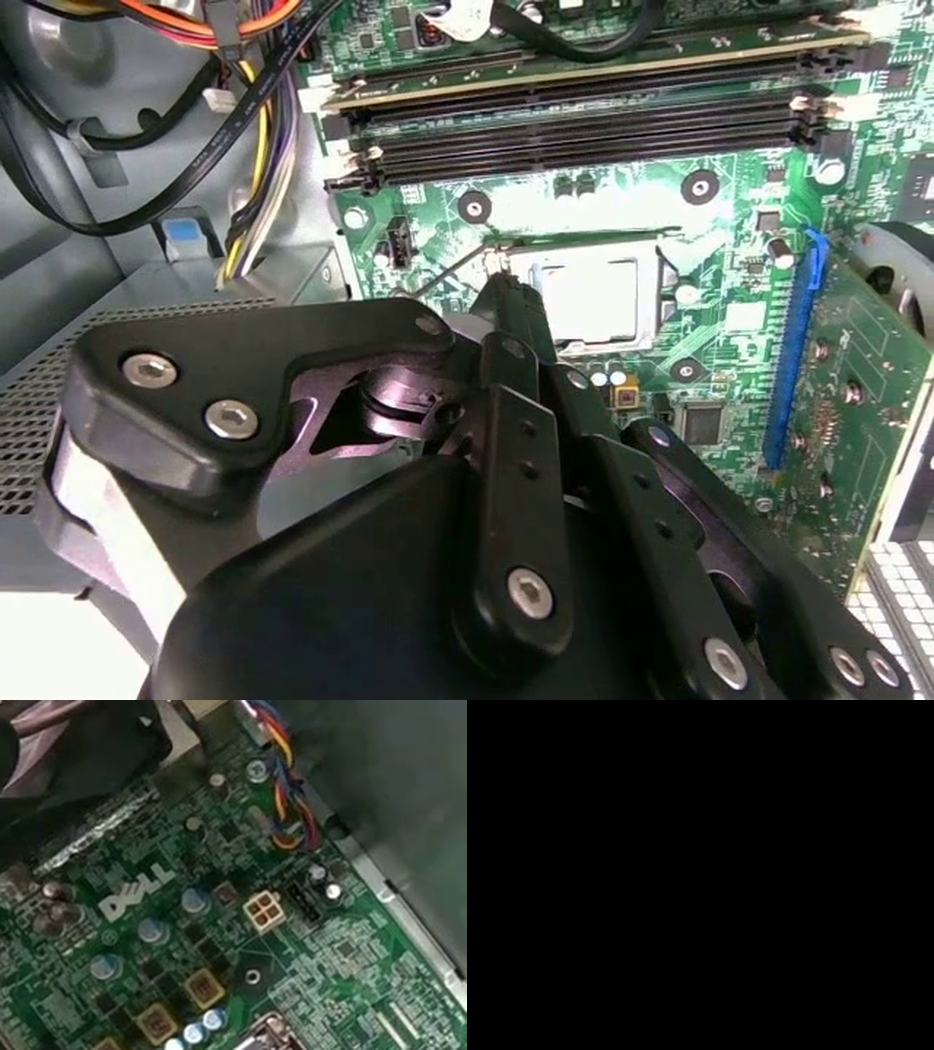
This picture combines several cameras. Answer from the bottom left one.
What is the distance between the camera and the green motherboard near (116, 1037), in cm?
Looks like 22.1 cm.
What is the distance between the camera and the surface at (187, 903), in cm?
Looks like 22.1 cm.
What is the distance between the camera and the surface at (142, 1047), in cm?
Looks like 22.0 cm.
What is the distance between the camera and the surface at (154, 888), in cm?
Looks like 23.1 cm.
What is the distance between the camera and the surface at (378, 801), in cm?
Looks like 19.3 cm.
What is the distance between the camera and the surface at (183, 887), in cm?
Looks like 23.1 cm.
